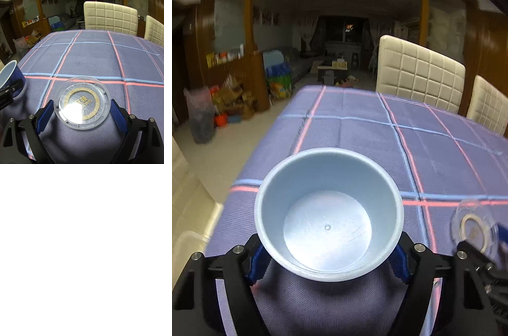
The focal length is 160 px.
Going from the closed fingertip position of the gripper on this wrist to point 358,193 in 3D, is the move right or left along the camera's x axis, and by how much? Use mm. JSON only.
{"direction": "right", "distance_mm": 23}

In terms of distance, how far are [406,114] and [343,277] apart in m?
0.351

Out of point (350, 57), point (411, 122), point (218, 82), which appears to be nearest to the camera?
point (411, 122)

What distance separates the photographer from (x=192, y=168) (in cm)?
112.0

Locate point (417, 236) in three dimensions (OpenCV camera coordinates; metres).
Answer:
(0.078, 0.065, 0.132)

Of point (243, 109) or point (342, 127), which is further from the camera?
point (243, 109)

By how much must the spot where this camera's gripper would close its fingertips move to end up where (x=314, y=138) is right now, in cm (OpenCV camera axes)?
(-2.8, -8.4, 9.8)

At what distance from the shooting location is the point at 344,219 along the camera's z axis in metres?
0.111

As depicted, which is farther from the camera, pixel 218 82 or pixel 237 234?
pixel 218 82

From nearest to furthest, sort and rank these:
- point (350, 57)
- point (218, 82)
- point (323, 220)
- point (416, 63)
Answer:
point (323, 220) → point (416, 63) → point (218, 82) → point (350, 57)

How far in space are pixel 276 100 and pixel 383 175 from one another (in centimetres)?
250.7

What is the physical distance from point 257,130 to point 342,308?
185.1cm

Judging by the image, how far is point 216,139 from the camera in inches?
57.59

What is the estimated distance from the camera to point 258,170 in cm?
17.7

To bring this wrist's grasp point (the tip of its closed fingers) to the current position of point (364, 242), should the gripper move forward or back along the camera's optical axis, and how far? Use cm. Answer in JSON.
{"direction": "back", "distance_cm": 2.8}

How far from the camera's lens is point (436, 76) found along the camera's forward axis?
0.451 metres

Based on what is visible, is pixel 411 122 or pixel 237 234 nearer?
pixel 237 234

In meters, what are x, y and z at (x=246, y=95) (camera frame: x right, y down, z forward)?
(-1.179, -0.966, 1.637)

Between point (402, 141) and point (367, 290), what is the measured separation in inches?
8.49

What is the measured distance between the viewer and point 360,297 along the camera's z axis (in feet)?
0.301

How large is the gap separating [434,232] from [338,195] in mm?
111

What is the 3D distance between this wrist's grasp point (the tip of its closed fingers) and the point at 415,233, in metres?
0.087

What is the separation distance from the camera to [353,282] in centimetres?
10.1

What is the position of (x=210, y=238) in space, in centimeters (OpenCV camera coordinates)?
(-13.0, 7.0, 10.8)

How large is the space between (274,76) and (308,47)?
359.9 centimetres

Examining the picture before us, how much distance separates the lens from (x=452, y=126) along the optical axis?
13.03 inches

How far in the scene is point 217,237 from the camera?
11.0 cm
